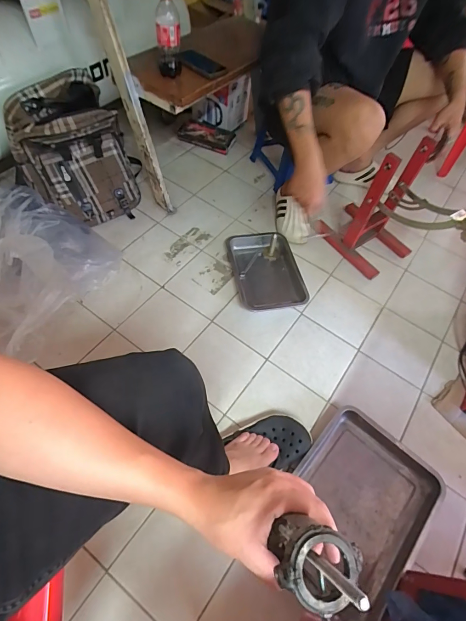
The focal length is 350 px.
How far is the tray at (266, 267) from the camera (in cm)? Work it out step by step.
Endpoints: (255, 234), (276, 309)
Physical span ≈ 25.7 cm
Span in pixels = √((276 - 255)² + (309 - 234)²) = 78 px
Distance from the camera = focal length · physical span / span in pixels = 350 · 25.7 / 78 = 115.3 cm
